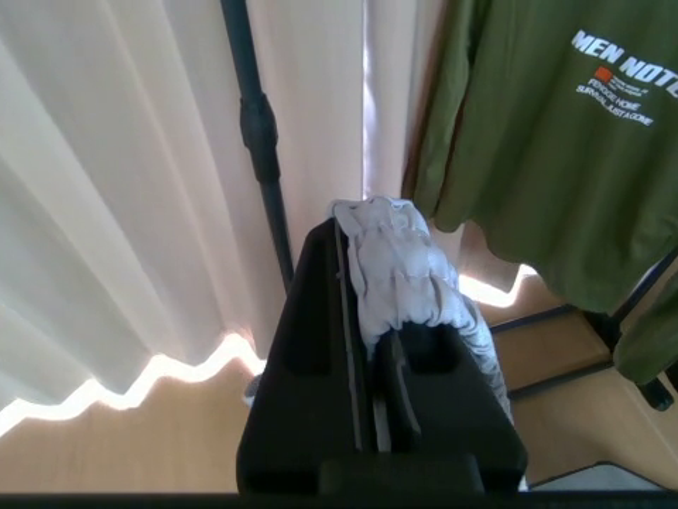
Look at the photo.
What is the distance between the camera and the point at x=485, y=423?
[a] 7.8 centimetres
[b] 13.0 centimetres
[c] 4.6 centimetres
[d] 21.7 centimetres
[a]

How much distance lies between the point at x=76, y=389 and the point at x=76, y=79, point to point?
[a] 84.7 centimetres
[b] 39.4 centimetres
[a]

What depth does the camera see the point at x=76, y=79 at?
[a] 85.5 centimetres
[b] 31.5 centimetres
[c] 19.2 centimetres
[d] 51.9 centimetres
[d]

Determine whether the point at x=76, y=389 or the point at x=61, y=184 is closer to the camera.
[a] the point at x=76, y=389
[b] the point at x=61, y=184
[b]

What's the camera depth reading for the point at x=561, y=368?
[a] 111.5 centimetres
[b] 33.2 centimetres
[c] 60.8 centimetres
[a]

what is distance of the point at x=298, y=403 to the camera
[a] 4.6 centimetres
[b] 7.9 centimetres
[b]

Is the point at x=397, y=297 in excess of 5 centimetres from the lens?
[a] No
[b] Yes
[b]

